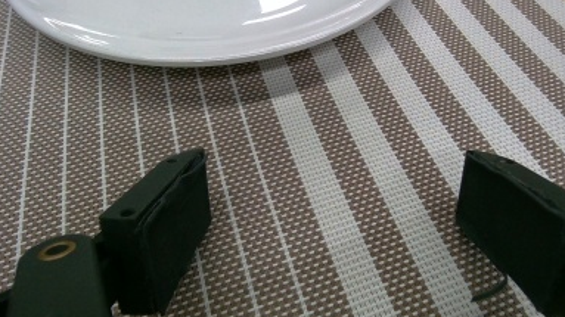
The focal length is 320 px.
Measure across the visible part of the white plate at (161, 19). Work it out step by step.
Actual size ≈ 12.7 cm
Edge pixels: (25, 19), (366, 19)
Size in the image = 366 − 25 = 341 px
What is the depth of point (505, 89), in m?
0.126
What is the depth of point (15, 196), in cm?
10.5
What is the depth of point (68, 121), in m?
0.119
